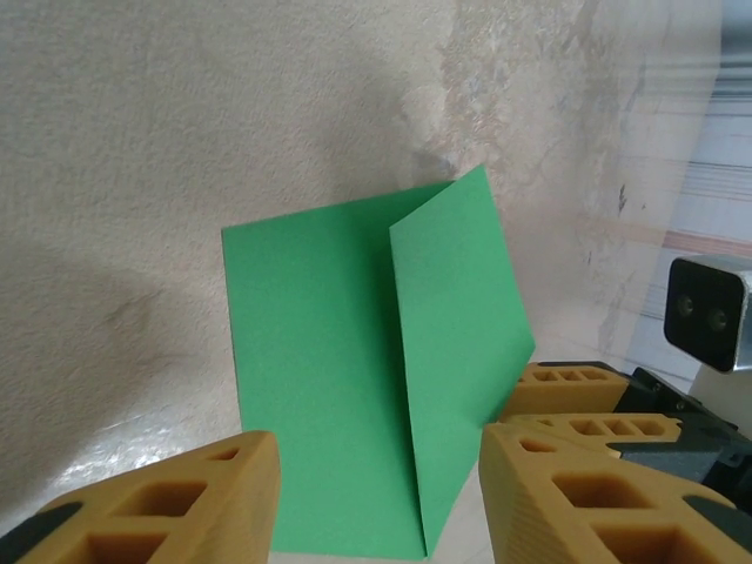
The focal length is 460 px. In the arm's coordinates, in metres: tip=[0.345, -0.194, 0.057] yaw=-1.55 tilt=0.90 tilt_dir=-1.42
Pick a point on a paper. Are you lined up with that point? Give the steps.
Paper: pixel (382, 340)
Going straight down, the gripper lands at: (251, 377)
Error right in the image ≈ 0.049 m
Error up in the image ≈ -0.007 m (as if seen from straight overhead; perspective puts the point's pixel above the landing spot)
Image right, in the arm's axes = (cos(yaw), sin(yaw)) = (cos(-1.55), sin(-1.55)) = (0.021, -1.000)
Image up, in the arm's axes = (-sin(yaw), cos(yaw)) = (1.000, 0.021)
Move = error right * image right + error up * image up = 0.049 * (0.021, -1.000) + (-0.007) * (1.000, 0.021) = (-0.006, -0.049) m
Goal = tip + move = (0.345, -0.194) + (-0.006, -0.049) = (0.339, -0.243) m
Distance to move = sqrt((-0.006)^2 + (-0.049)^2) = 0.049 m
Lined up (within 0.02 m)? 0.049 >= 0.02, so no
